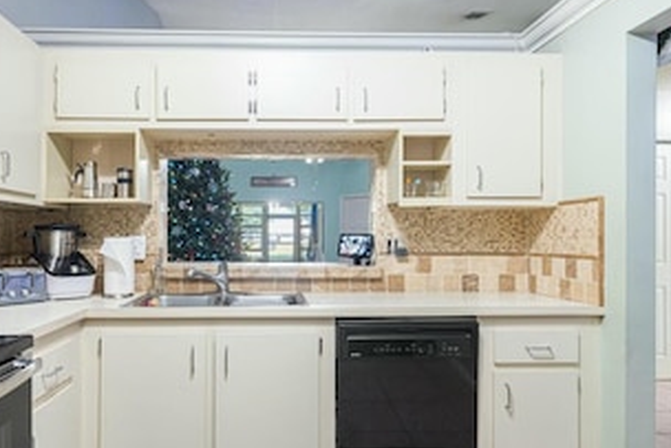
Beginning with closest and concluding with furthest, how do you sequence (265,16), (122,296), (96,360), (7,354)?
(7,354) < (96,360) < (122,296) < (265,16)

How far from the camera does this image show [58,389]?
2.11 meters

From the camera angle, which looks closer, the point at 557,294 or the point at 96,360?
the point at 96,360

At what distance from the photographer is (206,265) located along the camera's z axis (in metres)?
3.20

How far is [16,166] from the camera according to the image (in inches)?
94.2

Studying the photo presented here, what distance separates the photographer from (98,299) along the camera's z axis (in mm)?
2739

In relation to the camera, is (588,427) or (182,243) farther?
(182,243)

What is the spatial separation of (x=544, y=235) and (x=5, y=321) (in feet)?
8.43

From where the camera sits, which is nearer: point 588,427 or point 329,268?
point 588,427

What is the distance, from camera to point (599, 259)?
277cm

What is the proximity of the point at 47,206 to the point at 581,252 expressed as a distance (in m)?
2.58

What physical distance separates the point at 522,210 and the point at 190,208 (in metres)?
1.79

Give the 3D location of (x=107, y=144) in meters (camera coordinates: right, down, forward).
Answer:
(-1.18, -0.40, 3.06)

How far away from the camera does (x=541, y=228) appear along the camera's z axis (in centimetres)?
330

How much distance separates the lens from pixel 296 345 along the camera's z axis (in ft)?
8.29

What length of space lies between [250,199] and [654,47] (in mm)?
1953

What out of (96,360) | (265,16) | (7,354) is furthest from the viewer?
(265,16)

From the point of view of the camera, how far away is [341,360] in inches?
99.4

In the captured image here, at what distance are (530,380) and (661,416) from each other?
7.31 ft

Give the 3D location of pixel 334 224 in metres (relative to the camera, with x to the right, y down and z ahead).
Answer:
(-0.02, 0.01, 3.33)

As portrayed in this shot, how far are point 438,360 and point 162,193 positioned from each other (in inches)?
65.8

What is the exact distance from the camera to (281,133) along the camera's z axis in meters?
3.07

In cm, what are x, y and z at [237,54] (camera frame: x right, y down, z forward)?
(-47, -79, 289)
